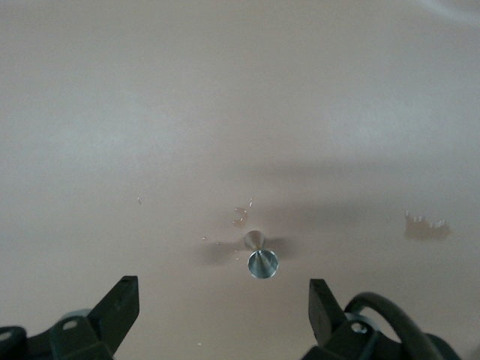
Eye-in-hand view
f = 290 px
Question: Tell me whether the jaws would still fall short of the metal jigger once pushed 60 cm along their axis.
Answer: no

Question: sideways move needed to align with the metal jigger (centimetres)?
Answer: right 4.3

